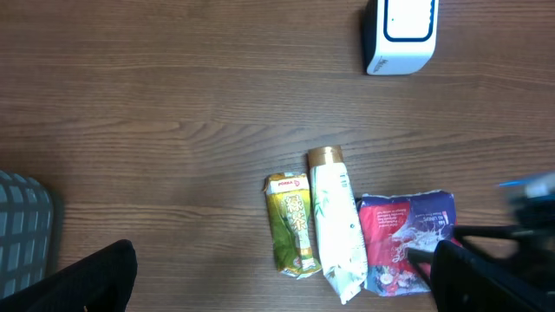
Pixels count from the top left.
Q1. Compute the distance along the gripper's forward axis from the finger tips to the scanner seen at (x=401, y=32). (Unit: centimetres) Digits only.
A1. 36.2

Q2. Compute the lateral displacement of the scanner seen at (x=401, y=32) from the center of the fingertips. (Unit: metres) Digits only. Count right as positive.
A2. +0.172

